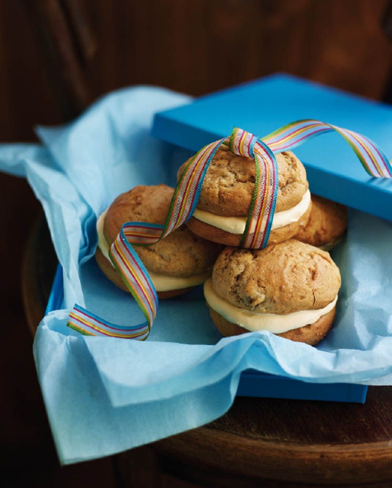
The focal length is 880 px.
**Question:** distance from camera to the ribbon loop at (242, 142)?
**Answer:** Somewhere near 18.1 in.

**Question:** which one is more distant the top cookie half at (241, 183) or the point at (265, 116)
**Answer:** The point at (265, 116) is deeper.

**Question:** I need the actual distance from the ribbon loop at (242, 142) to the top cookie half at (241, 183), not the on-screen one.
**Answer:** 0.9 in

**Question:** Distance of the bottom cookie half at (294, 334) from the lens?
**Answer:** Roughly 17.8 in.

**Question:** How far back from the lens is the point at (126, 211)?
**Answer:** I'd estimate 19.6 in.

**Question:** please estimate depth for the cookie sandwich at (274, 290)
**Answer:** 17.5 in, roughly.

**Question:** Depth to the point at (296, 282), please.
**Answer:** About 17.6 in from the camera.

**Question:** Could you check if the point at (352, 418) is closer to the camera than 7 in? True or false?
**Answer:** False.

